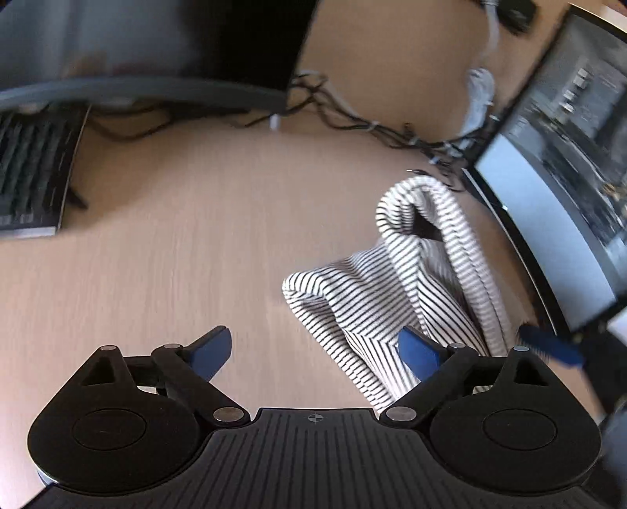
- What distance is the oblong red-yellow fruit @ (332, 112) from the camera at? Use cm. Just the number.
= No oblong red-yellow fruit in this image
- Point to a monitor.
= (560, 183)
